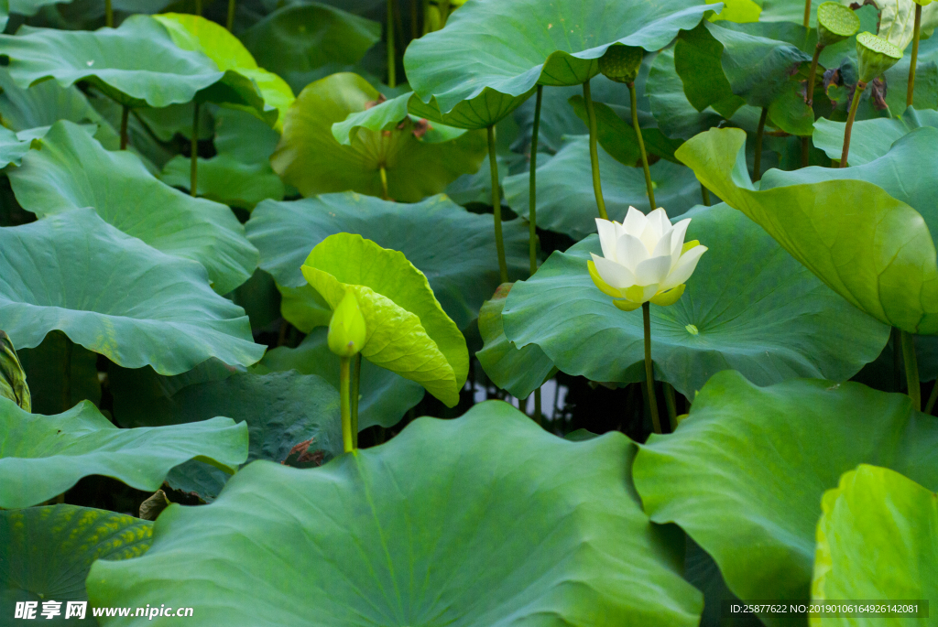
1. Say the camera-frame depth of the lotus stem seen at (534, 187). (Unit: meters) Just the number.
1.545
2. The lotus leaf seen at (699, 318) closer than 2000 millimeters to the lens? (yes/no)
yes
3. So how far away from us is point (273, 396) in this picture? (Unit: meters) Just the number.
1.457
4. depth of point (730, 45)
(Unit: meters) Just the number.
1.452
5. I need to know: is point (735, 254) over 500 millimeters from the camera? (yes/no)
yes
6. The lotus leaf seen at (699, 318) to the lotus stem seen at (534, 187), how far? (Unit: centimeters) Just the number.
39.4
